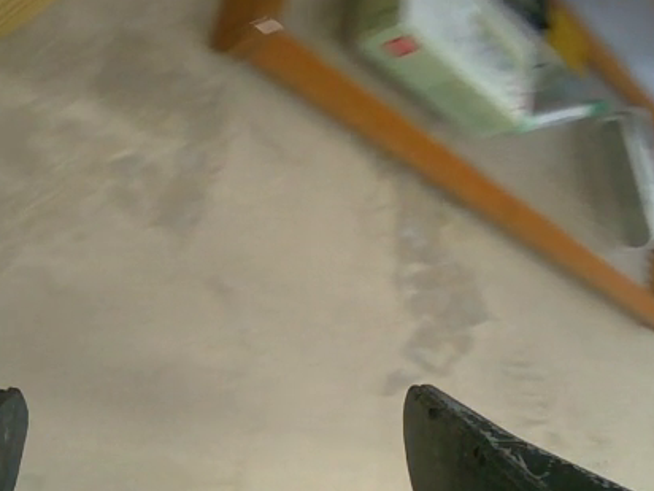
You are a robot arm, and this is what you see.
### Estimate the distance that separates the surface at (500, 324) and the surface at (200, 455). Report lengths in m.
Approximately 0.249 meters.

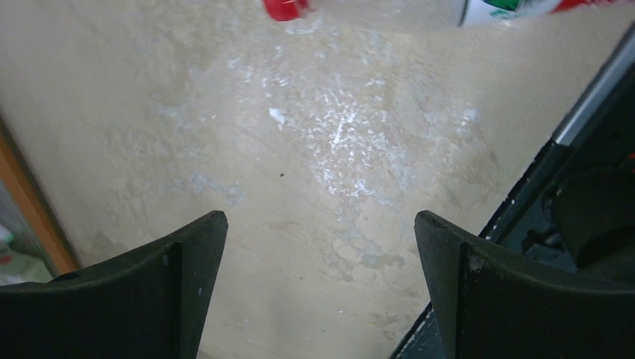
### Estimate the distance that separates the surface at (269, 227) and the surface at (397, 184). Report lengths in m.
Approximately 0.150 meters.

